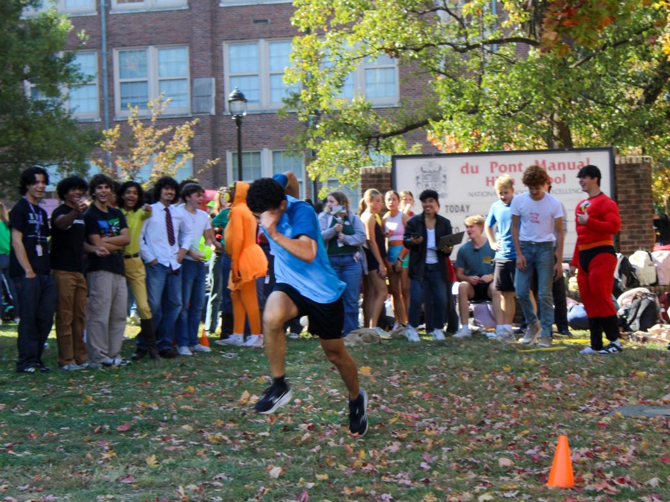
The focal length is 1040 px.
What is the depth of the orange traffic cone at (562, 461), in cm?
616.4
